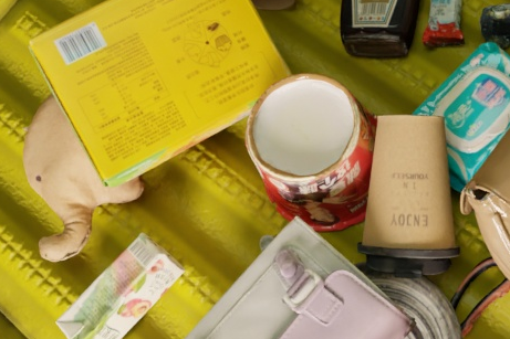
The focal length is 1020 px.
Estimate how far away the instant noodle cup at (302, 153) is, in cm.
96.3
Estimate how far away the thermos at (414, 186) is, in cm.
91.6
